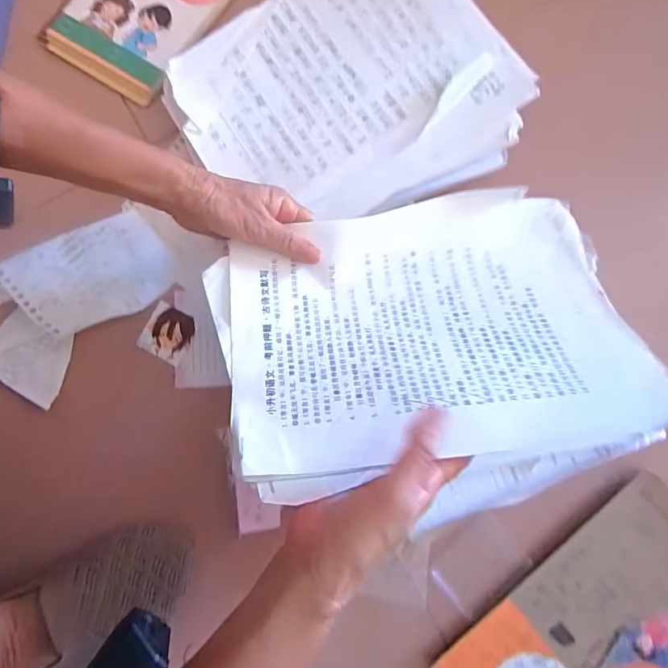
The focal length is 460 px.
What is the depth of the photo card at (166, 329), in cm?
45.0
